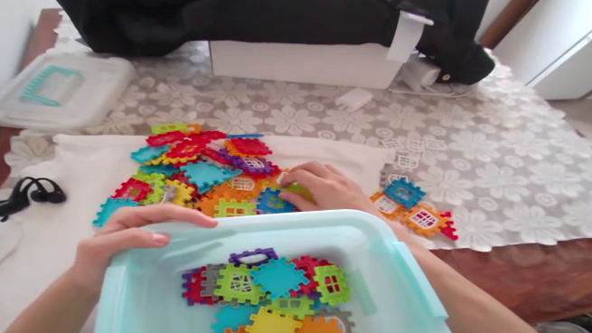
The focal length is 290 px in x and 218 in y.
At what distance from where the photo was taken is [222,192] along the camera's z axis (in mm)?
363

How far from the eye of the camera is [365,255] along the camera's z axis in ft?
0.906

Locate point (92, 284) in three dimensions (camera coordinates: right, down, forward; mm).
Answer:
(-165, 124, 193)

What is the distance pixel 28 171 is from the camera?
0.358 m

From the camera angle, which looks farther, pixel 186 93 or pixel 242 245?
pixel 186 93

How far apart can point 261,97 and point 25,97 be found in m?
0.392

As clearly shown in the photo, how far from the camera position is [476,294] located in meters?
0.294

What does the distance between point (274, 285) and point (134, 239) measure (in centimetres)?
15.7

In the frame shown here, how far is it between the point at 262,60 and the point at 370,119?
259 millimetres

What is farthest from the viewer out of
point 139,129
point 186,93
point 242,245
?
point 186,93

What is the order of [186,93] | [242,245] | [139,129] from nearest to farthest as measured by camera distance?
1. [242,245]
2. [139,129]
3. [186,93]

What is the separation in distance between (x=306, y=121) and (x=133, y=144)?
0.293m

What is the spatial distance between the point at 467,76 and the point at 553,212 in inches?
14.51

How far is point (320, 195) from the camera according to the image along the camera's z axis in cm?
33.9

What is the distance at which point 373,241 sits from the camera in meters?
0.262

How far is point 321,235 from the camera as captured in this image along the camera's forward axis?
30.1 centimetres

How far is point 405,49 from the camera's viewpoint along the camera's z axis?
536 mm

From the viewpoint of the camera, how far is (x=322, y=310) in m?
0.283

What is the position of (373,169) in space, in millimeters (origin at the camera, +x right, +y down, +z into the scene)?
(118, 12, 472)

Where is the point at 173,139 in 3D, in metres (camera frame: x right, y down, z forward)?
(-0.171, -0.048, 0.404)

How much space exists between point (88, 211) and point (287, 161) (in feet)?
0.949
